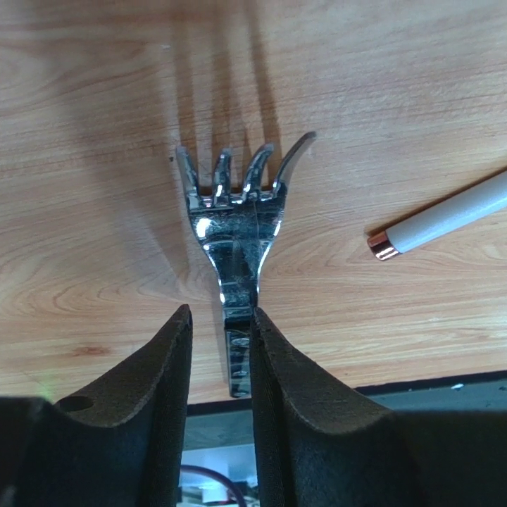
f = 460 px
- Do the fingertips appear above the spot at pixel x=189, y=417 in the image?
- Yes.
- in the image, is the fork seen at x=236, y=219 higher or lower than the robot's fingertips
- Higher.
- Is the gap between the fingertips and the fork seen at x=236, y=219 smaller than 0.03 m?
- No.
